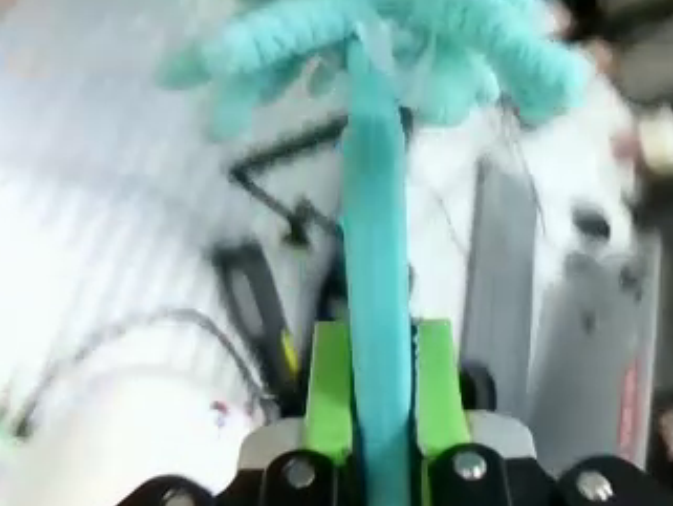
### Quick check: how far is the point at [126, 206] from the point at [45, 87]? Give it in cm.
15.1 centimeters

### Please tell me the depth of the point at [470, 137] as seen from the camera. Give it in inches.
40.7 inches

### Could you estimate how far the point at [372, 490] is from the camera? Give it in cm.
12.8 centimeters

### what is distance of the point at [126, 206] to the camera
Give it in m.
0.777 meters

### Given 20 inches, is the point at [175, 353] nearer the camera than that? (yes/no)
No

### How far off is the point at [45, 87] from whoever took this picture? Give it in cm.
72.8 centimeters

